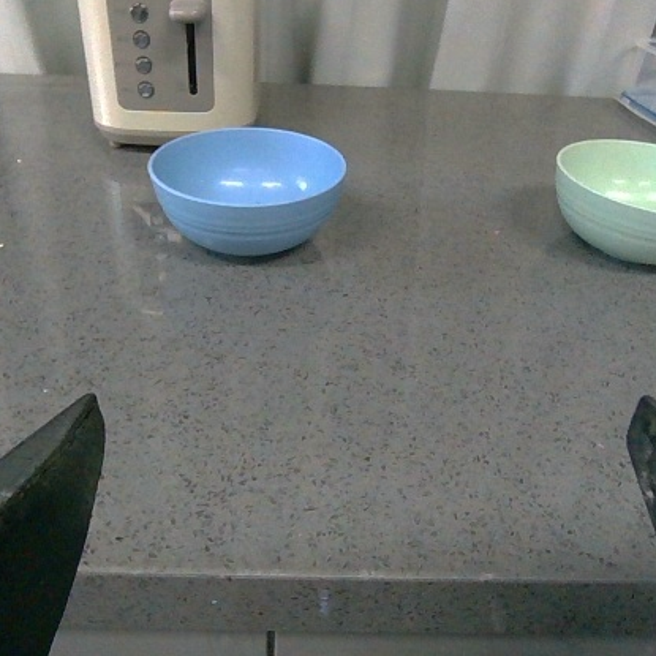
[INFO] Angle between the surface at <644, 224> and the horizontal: 74 deg
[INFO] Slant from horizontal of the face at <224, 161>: 67 deg
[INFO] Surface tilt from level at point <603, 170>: 64 deg
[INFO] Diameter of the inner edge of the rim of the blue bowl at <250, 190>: 12.9 centimeters
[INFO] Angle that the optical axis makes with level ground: 36 deg
